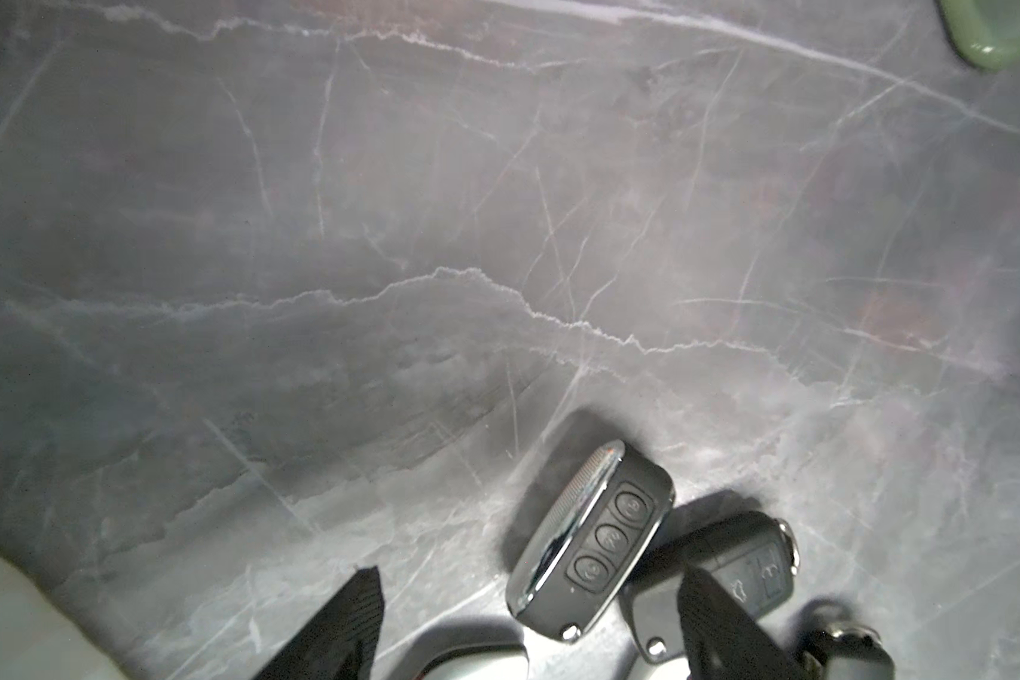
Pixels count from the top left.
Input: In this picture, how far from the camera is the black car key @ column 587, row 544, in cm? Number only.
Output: 13.7
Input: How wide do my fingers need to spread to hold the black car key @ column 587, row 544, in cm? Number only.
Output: 3.4
